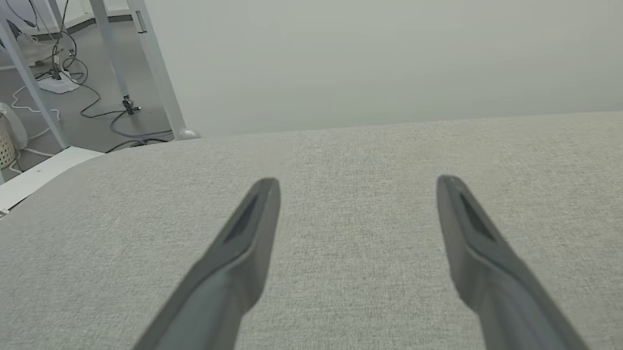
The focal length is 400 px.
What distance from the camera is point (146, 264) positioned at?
27.3 cm

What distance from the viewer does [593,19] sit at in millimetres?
485

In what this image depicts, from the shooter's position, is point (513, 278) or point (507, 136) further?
point (507, 136)

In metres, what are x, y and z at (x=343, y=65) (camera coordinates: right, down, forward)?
(0.046, -0.157, 0.561)

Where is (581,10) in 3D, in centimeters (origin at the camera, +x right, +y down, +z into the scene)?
(35.3, -21.7, 47.9)

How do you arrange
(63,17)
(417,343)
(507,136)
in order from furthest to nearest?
(63,17) → (507,136) → (417,343)

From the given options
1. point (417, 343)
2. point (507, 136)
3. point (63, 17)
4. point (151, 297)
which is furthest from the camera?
point (63, 17)

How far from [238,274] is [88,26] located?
305.7cm

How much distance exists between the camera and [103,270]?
27.7 cm

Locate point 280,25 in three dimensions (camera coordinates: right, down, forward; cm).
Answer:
(-4.3, -20.7, 54.5)

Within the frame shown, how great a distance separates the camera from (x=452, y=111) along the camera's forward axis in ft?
1.904

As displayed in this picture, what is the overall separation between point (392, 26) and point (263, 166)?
0.294m

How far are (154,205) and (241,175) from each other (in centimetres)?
7.3

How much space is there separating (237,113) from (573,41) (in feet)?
1.644

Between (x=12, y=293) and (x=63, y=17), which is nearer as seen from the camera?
(x=12, y=293)

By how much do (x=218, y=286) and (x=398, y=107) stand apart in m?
0.543

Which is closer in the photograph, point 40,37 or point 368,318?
point 368,318

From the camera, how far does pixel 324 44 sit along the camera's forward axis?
54.8 cm

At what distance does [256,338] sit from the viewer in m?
0.214

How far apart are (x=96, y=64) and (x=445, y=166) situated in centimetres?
209.1

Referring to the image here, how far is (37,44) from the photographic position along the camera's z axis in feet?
7.186

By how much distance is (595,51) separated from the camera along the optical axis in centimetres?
50.7

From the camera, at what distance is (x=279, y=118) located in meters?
0.632
